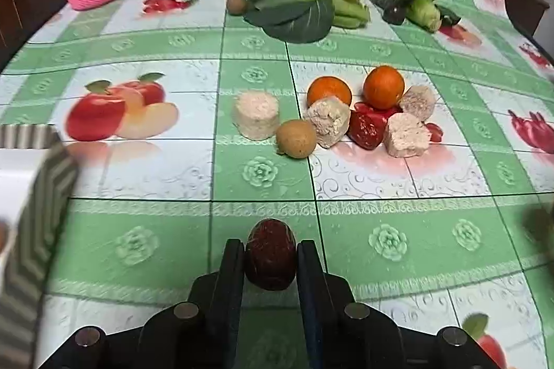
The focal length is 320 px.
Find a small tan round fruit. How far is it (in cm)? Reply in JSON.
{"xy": [297, 135], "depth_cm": 18.7}
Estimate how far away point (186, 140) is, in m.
0.203
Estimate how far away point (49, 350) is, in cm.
11.3
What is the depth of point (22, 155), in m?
0.157
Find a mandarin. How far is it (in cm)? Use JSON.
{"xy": [384, 85], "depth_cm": 21.6}
